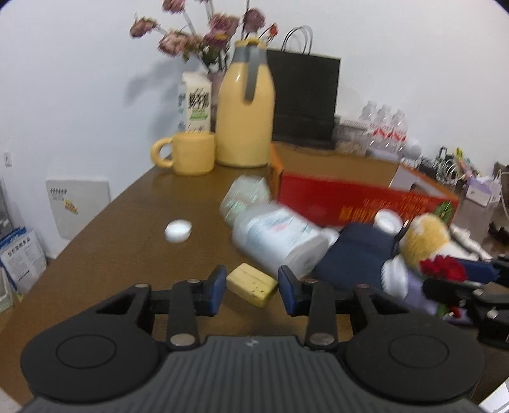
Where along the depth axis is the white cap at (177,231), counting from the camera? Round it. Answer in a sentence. The depth is 11 inches.
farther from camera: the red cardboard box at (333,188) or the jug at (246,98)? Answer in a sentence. The jug is farther.
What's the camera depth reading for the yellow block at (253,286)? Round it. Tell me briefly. 6 inches or so.
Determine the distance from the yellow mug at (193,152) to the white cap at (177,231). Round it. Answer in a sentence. They're about 10 inches apart.
